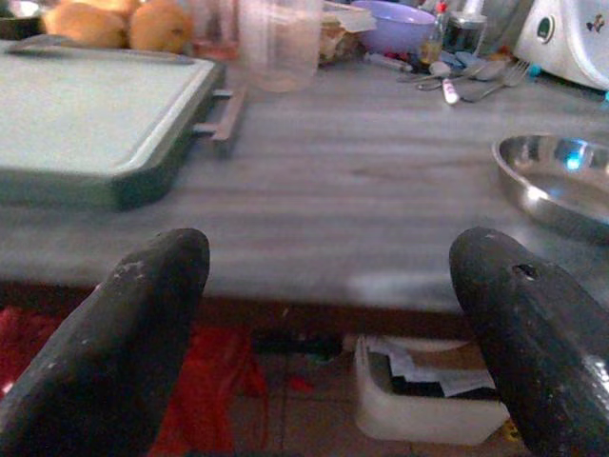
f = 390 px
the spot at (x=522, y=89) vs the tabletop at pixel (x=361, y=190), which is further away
the spot at (x=522, y=89)

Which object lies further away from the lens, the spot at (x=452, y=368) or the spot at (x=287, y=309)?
the spot at (x=452, y=368)

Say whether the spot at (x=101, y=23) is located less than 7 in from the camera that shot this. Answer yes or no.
no

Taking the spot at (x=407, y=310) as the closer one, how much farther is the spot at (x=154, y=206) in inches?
1.3 in

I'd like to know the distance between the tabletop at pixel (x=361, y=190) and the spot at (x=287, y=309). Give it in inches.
4.2 in

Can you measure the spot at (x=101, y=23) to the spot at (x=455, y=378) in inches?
28.5 in

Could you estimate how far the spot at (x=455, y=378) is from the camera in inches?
26.2 in

